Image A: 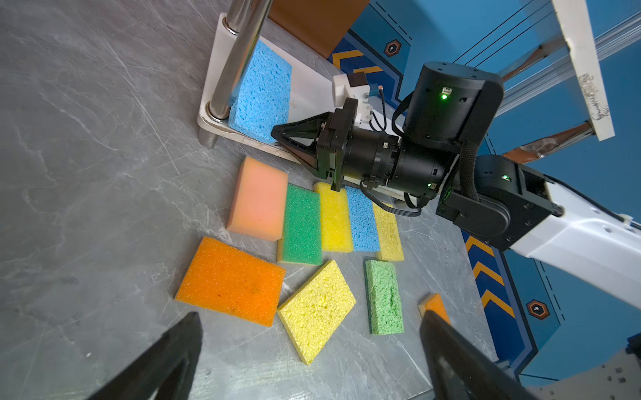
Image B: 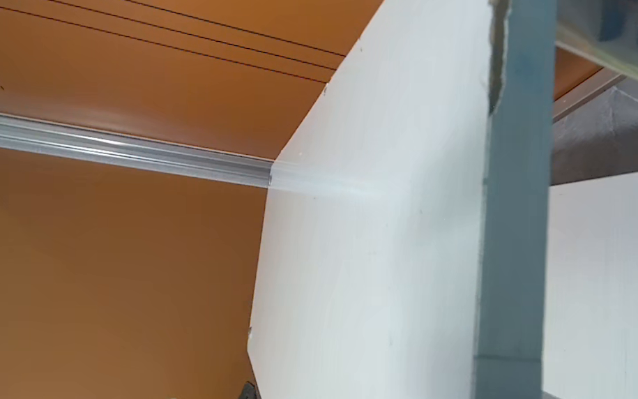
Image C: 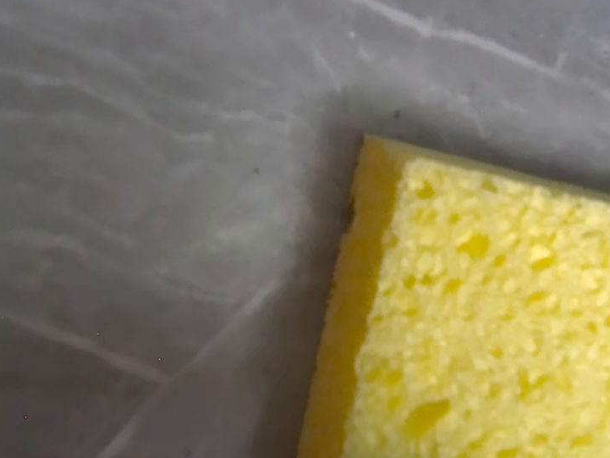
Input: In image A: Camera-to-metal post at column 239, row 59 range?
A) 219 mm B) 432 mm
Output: A
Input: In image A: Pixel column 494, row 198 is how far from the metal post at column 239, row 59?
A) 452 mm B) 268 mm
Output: B
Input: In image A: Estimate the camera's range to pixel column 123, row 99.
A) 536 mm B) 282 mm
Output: B
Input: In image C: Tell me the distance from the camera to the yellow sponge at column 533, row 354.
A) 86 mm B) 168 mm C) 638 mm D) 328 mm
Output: A
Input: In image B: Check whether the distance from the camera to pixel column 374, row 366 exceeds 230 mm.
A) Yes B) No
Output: B
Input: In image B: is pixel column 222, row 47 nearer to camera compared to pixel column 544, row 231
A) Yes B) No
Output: B
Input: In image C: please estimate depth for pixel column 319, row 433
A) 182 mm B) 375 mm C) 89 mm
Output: C
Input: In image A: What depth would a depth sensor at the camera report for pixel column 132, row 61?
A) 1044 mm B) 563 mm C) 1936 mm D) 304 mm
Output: D
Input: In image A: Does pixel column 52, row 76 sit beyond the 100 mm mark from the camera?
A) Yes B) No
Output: A
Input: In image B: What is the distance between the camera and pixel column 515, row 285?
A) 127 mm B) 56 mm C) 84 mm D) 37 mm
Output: C
